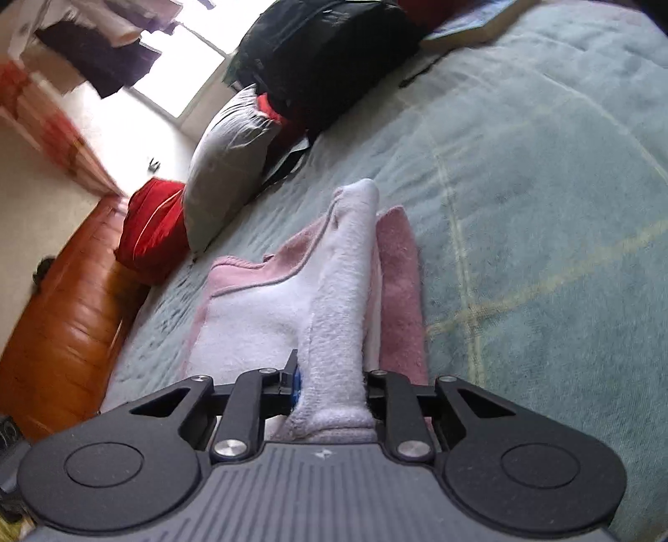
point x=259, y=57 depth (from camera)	52.3 centimeters
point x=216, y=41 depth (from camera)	181.0 centimeters
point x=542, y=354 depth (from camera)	11.6 centimeters
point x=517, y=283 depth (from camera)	14.4 centimeters
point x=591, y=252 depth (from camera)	11.6 centimeters
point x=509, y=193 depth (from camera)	17.5 centimeters
